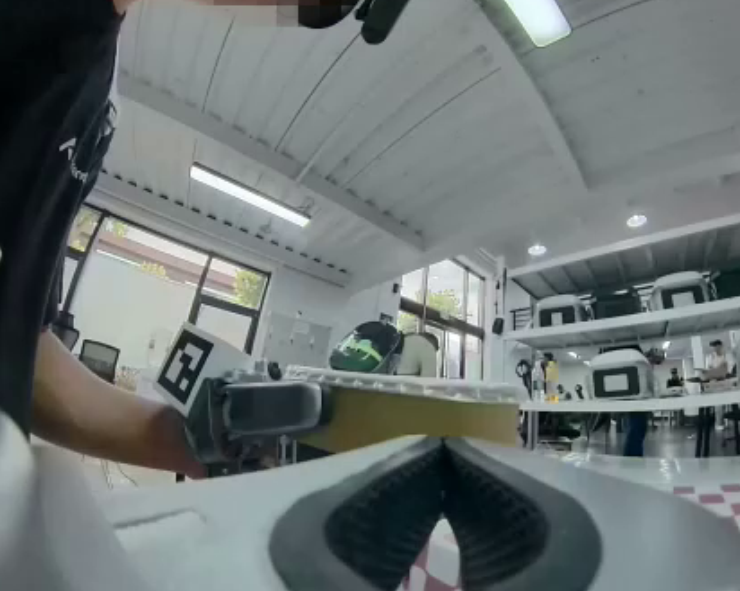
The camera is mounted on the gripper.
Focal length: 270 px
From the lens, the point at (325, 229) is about three hundred eighty-three centimetres away.
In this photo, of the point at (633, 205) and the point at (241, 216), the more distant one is the point at (241, 216).
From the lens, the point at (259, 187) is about three hundred nineteen centimetres away.
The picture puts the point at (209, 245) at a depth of four hundred twenty-three centimetres.
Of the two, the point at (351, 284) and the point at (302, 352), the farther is the point at (351, 284).
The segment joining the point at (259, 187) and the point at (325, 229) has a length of one hundred three centimetres.
